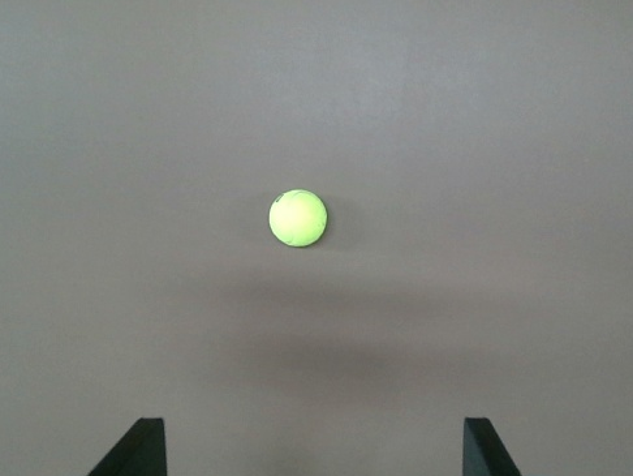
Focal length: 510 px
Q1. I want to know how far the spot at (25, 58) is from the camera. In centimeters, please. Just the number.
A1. 63.0

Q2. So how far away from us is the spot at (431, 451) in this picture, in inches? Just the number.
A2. 25.3

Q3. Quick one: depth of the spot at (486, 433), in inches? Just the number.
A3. 5.2

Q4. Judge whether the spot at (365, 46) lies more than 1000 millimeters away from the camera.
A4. nope

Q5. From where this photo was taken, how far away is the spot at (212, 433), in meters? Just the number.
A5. 0.675

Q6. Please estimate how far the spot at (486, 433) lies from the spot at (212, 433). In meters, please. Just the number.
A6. 0.609

